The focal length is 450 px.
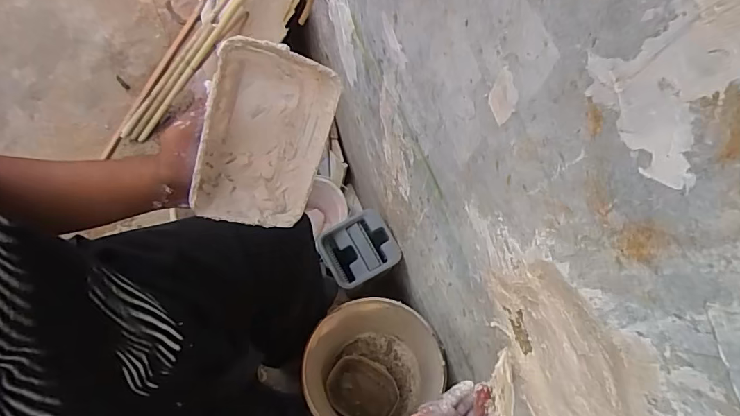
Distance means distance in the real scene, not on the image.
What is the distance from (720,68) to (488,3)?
0.231 meters

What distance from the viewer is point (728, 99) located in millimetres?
230

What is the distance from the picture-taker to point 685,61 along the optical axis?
245mm

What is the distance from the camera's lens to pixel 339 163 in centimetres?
151.6

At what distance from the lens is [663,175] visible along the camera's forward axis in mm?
285

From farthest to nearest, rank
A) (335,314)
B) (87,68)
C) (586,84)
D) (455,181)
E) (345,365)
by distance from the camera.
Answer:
(87,68) → (345,365) → (335,314) → (455,181) → (586,84)

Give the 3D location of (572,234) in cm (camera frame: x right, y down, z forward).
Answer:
(18.1, 2.3, 40.3)

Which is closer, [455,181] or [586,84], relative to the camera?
[586,84]

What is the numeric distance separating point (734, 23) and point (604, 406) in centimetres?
38.2

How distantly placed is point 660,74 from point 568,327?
305mm

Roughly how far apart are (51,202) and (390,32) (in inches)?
20.00

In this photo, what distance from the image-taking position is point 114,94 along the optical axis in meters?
1.814

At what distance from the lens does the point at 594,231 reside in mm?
372

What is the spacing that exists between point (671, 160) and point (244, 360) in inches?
21.57

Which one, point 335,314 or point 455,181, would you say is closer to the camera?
point 455,181

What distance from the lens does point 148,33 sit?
6.229 feet

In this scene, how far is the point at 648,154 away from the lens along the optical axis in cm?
29.2

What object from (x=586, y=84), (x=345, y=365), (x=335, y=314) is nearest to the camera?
(x=586, y=84)

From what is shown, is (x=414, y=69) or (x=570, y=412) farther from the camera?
(x=414, y=69)

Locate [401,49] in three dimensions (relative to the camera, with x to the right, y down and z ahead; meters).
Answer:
(0.048, -0.241, 0.683)

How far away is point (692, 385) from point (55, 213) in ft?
1.849

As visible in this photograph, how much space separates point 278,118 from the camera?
45.0cm

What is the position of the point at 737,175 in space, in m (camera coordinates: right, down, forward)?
(0.195, -0.017, 0.238)
